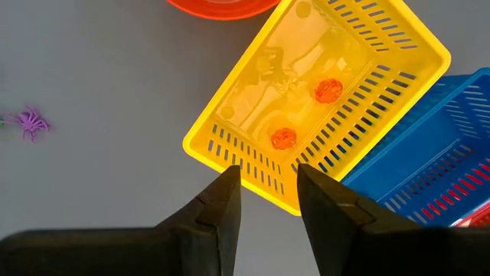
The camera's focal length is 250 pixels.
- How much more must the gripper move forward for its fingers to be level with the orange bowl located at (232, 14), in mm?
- 74 mm
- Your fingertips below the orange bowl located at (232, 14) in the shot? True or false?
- true
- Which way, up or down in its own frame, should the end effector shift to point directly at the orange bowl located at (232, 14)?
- up
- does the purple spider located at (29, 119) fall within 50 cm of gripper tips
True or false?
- true
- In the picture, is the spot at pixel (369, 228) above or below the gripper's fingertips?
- below
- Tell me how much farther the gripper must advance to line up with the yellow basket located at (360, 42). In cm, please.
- 11.9 cm
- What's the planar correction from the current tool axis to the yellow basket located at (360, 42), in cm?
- right by 8.4 cm, then up by 5.8 cm
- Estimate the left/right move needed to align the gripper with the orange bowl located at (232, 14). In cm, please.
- left by 1.7 cm
